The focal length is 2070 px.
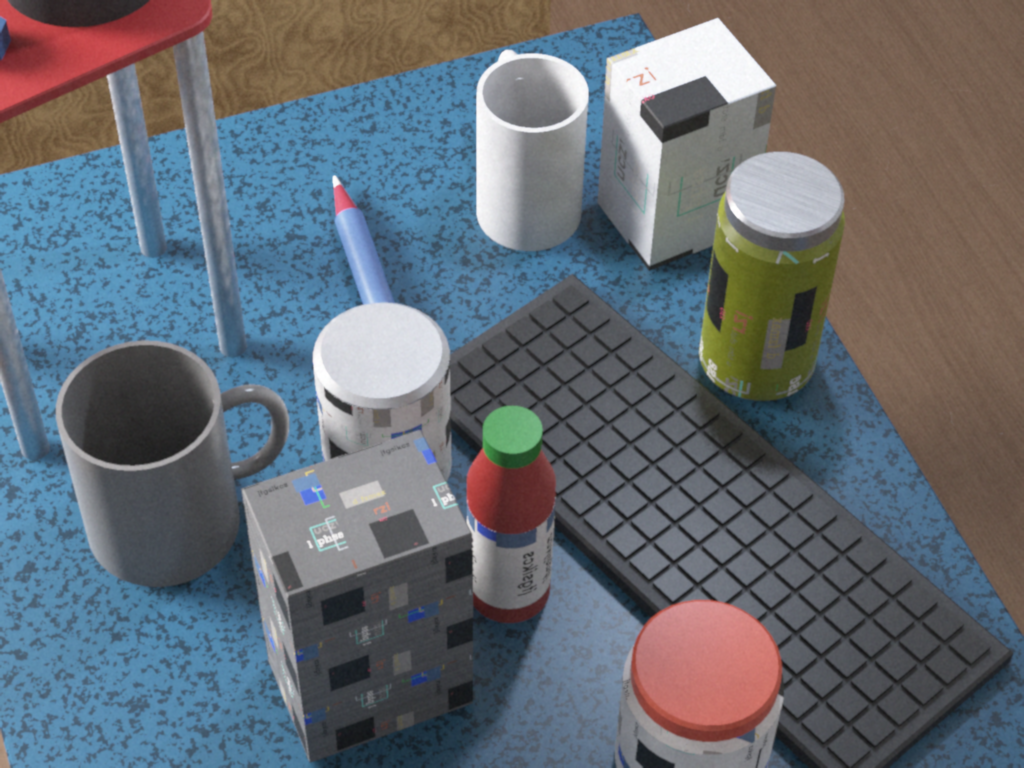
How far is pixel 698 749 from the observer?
100.4 centimetres

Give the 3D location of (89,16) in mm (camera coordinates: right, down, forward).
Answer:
(-212, -184, 1035)

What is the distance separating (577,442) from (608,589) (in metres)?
0.093

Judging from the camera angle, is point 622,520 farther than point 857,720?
Yes

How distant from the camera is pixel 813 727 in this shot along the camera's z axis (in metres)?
1.088

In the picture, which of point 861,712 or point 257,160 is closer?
point 861,712

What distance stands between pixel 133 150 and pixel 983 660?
57.1 cm

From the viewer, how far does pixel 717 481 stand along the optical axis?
3.892 ft

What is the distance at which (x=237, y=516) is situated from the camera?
3.855 feet

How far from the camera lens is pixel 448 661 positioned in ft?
3.501

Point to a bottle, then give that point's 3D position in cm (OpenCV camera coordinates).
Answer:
(511,517), at (0.0, 6.9, 106.3)

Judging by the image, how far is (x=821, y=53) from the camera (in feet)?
8.663

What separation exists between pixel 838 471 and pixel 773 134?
1393 mm

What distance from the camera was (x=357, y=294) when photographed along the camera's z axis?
1.289 m

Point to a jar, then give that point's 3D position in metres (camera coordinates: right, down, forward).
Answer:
(700, 690), at (0.091, 0.149, 1.003)

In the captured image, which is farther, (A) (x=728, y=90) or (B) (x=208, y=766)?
(A) (x=728, y=90)

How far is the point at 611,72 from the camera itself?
1.241m

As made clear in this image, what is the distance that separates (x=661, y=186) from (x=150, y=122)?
0.533m

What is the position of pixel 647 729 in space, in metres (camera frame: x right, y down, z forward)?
(0.066, 0.169, 1.011)
